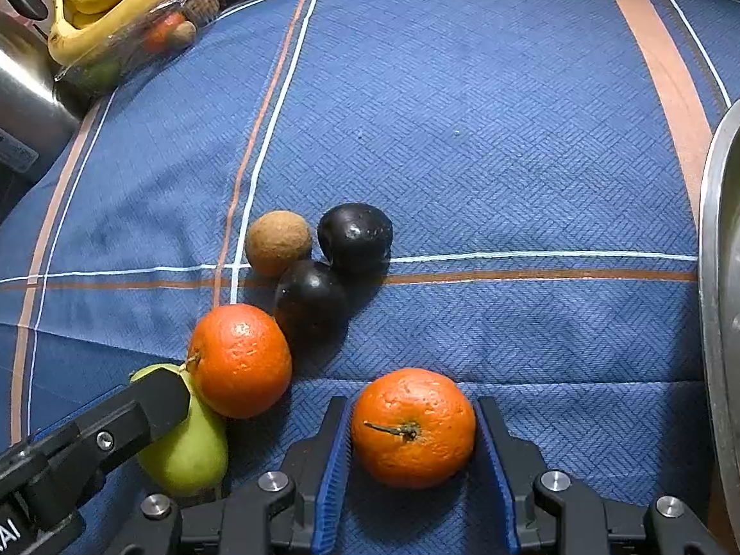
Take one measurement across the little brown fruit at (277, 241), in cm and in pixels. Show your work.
Real size ≈ 2.7 cm
Edge pixels: (249, 264), (305, 219)
Apparent size = √((305 - 249)² + (264 - 219)²) = 72 px
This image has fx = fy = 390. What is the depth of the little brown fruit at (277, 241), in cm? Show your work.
Distance from the camera = focal length × real size / apparent size = 390 × 2.7 / 72 = 14.6 cm
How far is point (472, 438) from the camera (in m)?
0.111
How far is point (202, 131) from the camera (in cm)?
18.8
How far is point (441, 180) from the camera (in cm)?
14.8
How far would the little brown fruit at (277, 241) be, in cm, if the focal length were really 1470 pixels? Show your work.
Distance from the camera = focal length × real size / apparent size = 1470 × 2.7 / 72 = 55.1 cm
